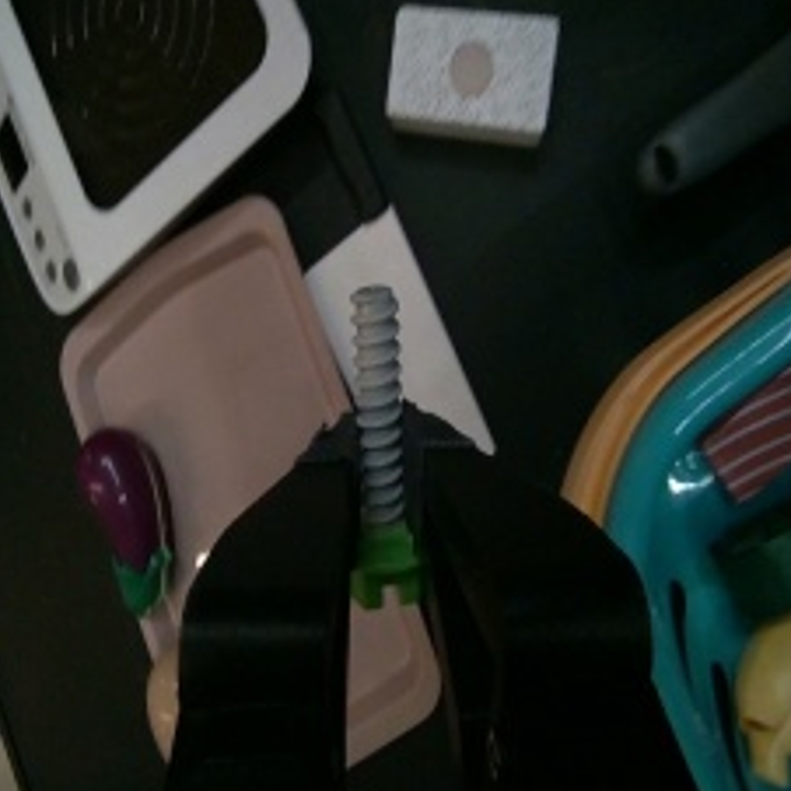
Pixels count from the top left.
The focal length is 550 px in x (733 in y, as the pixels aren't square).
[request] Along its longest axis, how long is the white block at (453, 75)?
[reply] 0.069 m
